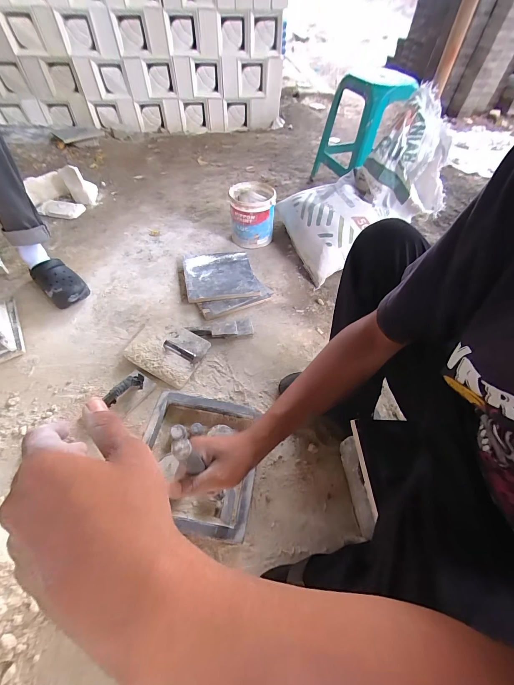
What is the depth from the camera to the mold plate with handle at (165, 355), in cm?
82.2
